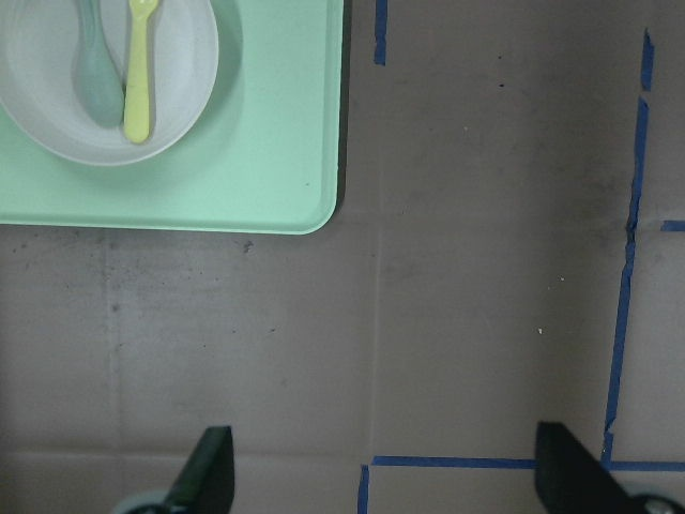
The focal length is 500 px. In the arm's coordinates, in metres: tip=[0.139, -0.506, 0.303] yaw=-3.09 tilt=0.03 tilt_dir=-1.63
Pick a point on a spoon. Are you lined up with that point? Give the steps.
Spoon: at (99, 85)
Where the gripper would land: (359, 297)
Error right in the picture ≈ -0.220 m
Error up in the picture ≈ 0.194 m
Picture right, in the arm's axes = (cos(yaw), sin(yaw)) = (cos(-3.09), sin(-3.09)) = (-0.999, -0.052)
Picture up, in the arm's axes = (-sin(yaw), cos(yaw)) = (0.052, -0.999)
Move = error right * picture right + error up * picture up = -0.220 * (-0.999, -0.052) + 0.194 * (0.052, -0.999) = (0.230, -0.182) m
Goal = tip + move = (0.139, -0.506) + (0.230, -0.182) = (0.369, -0.688) m
Length of the move = sqrt(0.230^2 + (-0.182)^2) = 0.293 m
Lined up (within 0.02 m)? 0.293 >= 0.02, so no
